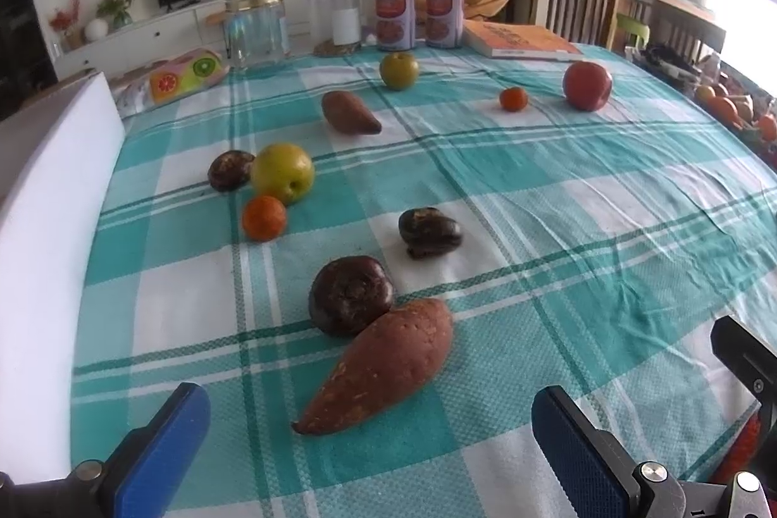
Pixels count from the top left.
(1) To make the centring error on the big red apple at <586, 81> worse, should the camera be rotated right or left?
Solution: Left
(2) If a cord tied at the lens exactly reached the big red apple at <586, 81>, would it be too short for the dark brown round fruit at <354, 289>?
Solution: No
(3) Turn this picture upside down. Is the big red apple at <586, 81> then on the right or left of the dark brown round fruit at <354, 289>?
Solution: Left
